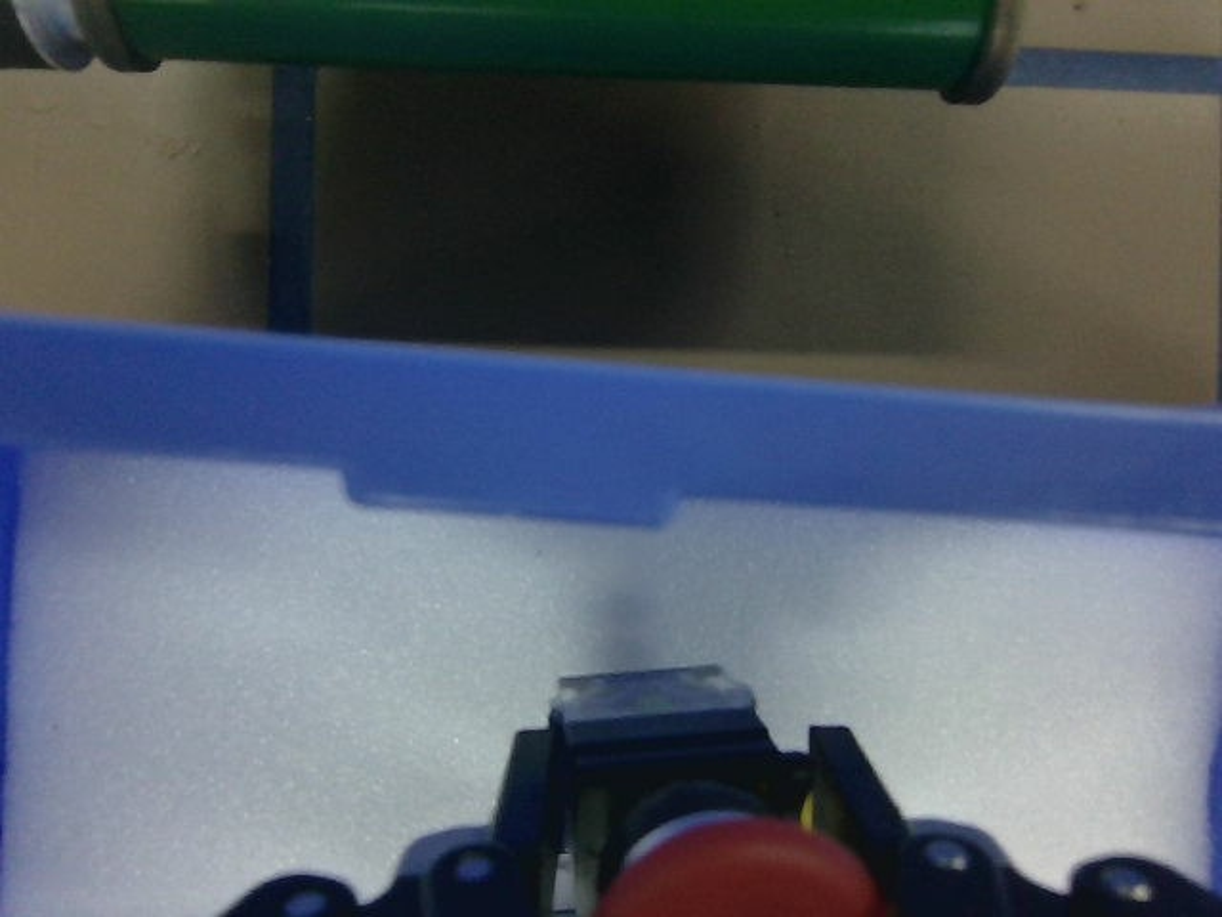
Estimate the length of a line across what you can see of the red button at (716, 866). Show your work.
True size: about 3.1 cm
Edge pixels: (629, 866), (863, 866)
Size in the image = 863 - 629 = 234 px
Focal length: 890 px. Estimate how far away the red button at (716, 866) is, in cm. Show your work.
Distance from the camera = focal length * true size / size in the image = 890 * 3.1 / 234 = 11.8 cm
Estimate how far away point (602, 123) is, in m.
0.219
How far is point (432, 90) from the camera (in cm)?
21.7
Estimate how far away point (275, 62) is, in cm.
15.8
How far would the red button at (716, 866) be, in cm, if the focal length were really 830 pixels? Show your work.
Distance from the camera = focal length * true size / size in the image = 830 * 3.1 / 234 = 11.0 cm
